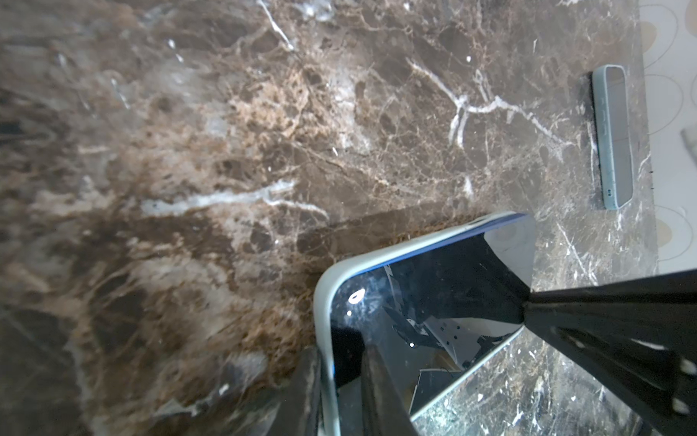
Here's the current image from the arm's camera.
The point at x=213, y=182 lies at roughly 8.3 cm from the camera.
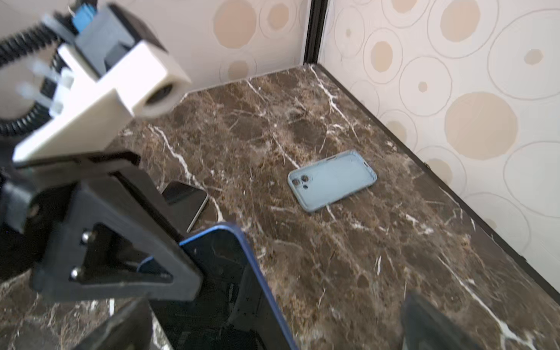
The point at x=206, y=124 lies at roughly 51.4 cm from the camera.
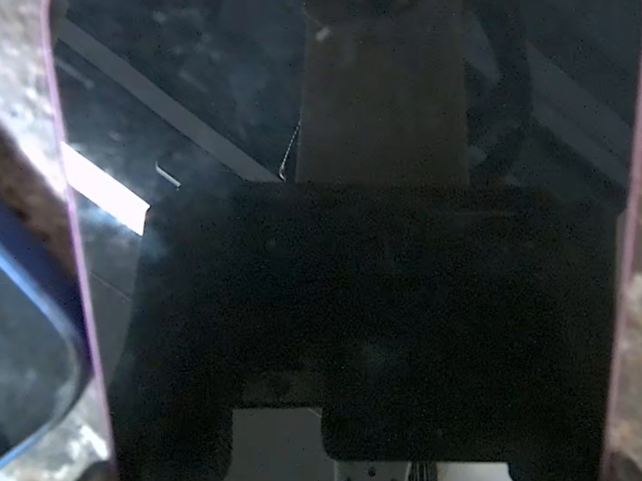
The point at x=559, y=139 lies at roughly 7.4 cm from the camera.
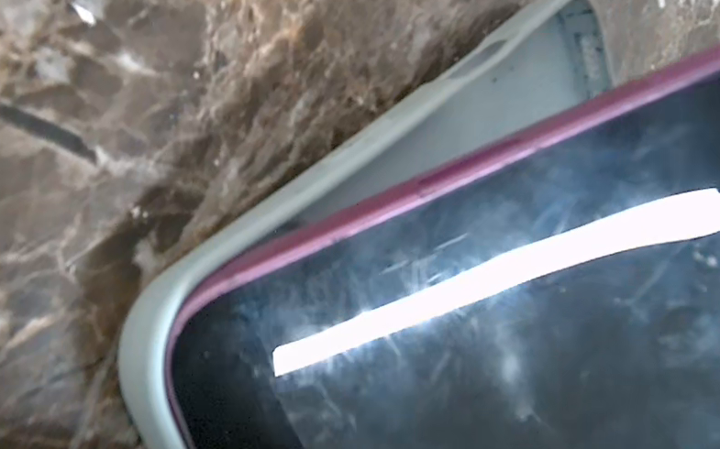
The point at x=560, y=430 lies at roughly 12.0 cm from the camera.
